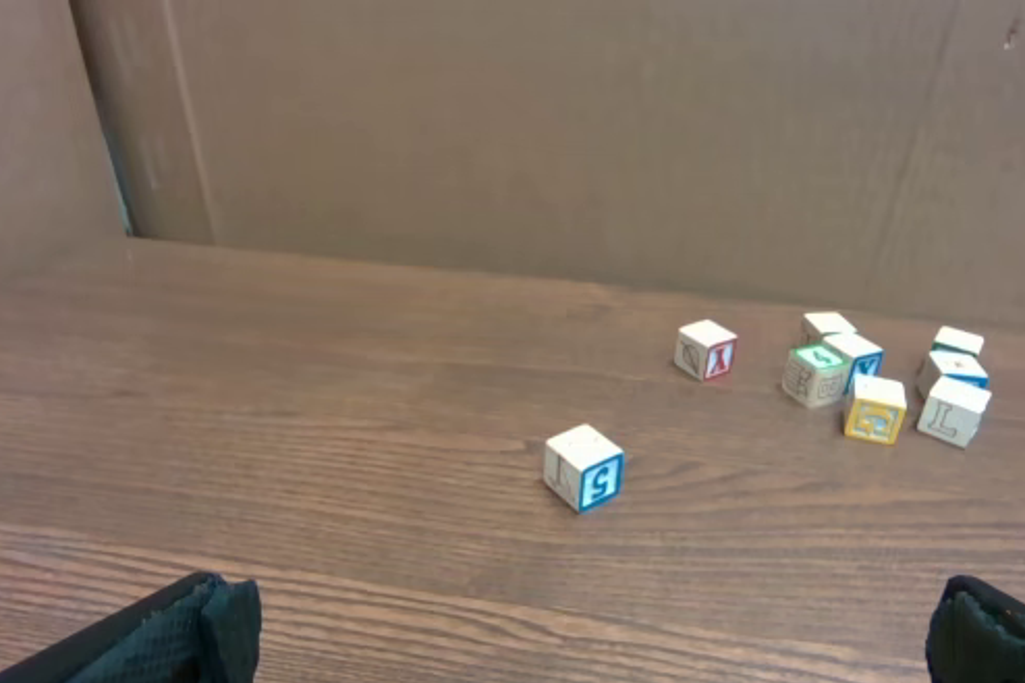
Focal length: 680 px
### To stack the cream cube at pixel column 955, row 401 on top of the smooth butterfly cube at pixel column 582, row 457, which way across the picture must the cream cube at pixel column 955, row 401 be moved, right or left?
left

### After a horizontal flip of the picture, would the smooth butterfly cube at pixel column 582, row 457 sit further to the right or left than the yellow cube at pixel column 878, row 397?
right

### Should the camera pan left to bring the yellow cube at pixel column 878, row 397 to the centre of the shot?
no

